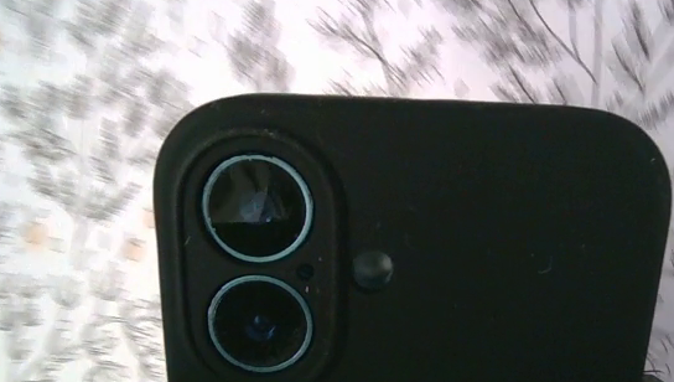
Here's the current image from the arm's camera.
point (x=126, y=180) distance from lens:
229 millimeters
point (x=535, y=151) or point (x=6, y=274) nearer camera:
point (x=535, y=151)
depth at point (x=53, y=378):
234 millimeters
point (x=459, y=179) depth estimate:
76 millimeters
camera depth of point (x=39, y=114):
251 millimeters
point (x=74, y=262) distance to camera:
235 millimeters
